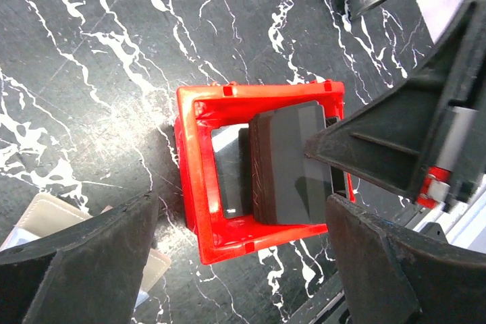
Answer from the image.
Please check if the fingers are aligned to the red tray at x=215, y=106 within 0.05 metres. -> Yes.
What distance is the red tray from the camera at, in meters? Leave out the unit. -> 0.213
